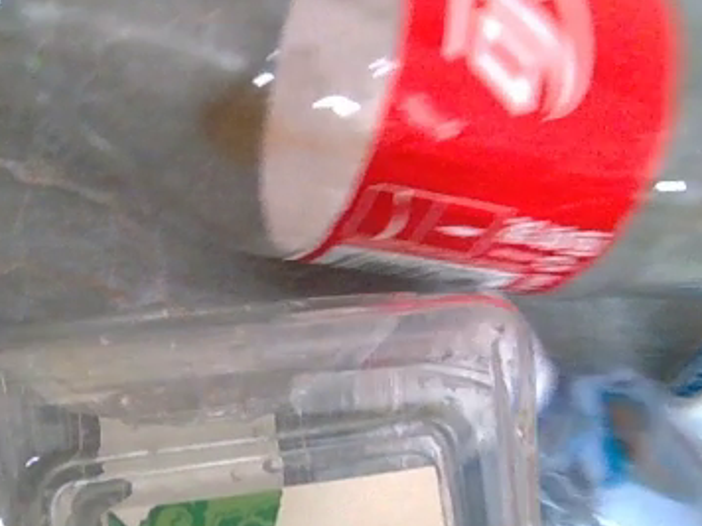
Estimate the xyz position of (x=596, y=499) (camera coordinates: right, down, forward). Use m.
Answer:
(0.051, 0.050, 0.168)

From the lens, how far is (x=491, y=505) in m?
0.071

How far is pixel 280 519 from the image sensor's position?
0.218 feet

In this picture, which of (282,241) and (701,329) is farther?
(701,329)

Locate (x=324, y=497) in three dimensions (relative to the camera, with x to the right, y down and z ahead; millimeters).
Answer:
(-2, 21, 68)

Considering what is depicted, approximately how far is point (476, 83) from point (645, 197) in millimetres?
36

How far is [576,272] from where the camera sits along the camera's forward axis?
13.4cm

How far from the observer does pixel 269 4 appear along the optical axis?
11.0 centimetres

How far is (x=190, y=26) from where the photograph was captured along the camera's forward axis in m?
0.111

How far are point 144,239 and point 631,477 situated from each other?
113 millimetres

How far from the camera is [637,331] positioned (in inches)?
7.59

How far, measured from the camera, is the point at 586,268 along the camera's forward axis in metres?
0.133

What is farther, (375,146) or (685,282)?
(685,282)

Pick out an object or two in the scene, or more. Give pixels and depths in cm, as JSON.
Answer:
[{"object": "red-label bottle", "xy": [484, 85], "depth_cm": 10.9}, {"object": "green leaf label", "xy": [229, 509], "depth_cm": 6.5}]

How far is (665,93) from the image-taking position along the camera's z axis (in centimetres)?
12.2

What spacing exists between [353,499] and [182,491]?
1.5 centimetres

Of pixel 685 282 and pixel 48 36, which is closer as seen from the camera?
pixel 48 36
